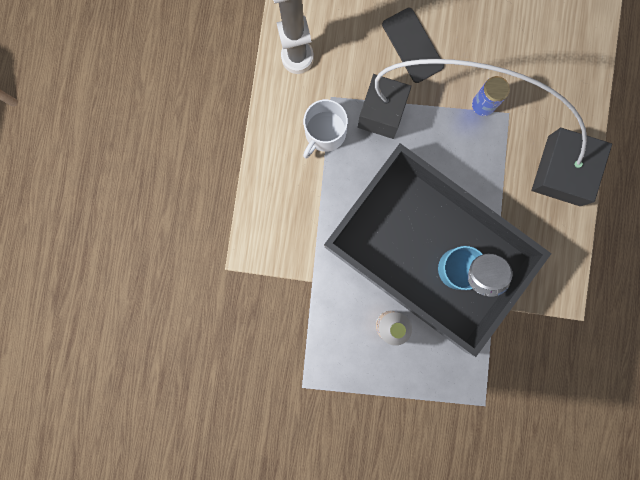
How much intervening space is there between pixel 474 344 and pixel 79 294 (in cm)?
141.1

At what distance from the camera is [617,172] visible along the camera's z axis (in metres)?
2.366

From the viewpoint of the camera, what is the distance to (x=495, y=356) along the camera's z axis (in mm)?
2334

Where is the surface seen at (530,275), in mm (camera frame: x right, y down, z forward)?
(424, 72, 1466)

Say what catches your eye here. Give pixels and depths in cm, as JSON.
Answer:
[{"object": "can", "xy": [490, 96], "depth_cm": 147.6}]

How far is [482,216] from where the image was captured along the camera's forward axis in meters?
1.523

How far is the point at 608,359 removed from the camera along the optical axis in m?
2.328

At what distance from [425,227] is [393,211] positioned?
0.257ft

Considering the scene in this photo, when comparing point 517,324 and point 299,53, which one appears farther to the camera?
point 517,324

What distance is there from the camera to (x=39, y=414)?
2345 mm

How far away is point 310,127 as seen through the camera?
160.9cm

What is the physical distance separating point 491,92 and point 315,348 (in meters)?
0.653

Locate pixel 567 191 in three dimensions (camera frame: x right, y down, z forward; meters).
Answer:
(0.512, -0.100, 1.503)

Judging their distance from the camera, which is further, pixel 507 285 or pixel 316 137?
pixel 316 137

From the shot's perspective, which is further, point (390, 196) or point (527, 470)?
point (527, 470)

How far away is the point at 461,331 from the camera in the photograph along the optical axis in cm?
157.6

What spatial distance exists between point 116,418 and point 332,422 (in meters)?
0.696

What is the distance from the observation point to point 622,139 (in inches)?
93.42
